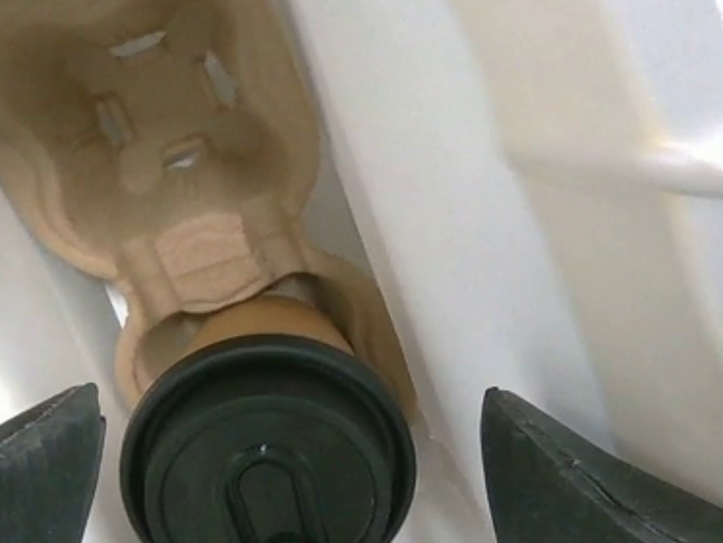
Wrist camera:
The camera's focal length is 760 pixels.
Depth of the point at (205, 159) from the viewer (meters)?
0.219 meters.
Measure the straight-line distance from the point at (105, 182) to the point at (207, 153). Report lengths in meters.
0.030 meters.
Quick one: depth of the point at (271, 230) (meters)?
0.220 meters.
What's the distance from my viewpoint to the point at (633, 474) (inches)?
3.9 inches.
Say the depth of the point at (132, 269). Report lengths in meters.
0.217 meters.
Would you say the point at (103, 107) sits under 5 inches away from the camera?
No.
